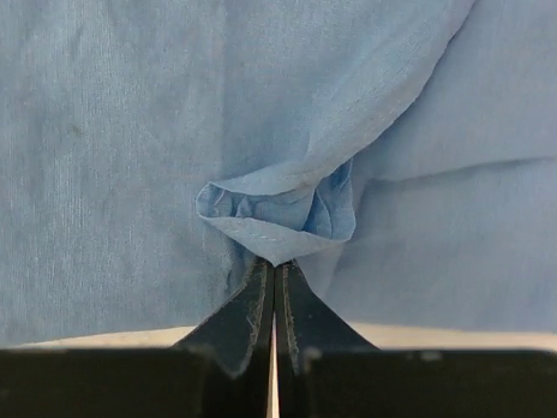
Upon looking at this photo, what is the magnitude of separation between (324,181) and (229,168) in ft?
0.101

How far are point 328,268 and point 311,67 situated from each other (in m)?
0.073

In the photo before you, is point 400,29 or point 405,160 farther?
point 405,160

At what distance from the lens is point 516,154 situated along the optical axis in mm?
162

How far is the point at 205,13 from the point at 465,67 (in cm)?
8.2

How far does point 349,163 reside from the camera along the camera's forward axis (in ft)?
0.499

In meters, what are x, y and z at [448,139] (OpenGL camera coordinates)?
(0.057, 0.023, -0.156)

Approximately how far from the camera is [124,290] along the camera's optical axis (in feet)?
0.523

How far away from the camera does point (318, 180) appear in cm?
14.2

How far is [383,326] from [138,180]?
0.109 metres

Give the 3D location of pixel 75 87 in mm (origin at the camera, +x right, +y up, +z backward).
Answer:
(-61, 37, -140)

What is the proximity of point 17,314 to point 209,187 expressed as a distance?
8.0cm

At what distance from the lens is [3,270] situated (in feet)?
0.509

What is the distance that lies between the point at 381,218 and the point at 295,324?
9.0 centimetres

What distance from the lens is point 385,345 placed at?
19.0 cm

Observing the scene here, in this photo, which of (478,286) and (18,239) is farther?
(478,286)

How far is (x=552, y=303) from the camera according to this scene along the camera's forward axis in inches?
7.46

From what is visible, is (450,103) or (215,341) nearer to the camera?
(215,341)

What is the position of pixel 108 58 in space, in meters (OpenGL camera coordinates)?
(-0.050, 0.045, -0.138)

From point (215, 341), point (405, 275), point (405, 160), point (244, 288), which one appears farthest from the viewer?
point (405, 275)

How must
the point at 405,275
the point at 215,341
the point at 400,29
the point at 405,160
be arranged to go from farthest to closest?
the point at 405,275 → the point at 405,160 → the point at 400,29 → the point at 215,341

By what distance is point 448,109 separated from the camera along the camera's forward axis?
0.496 ft

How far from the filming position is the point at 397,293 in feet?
0.598
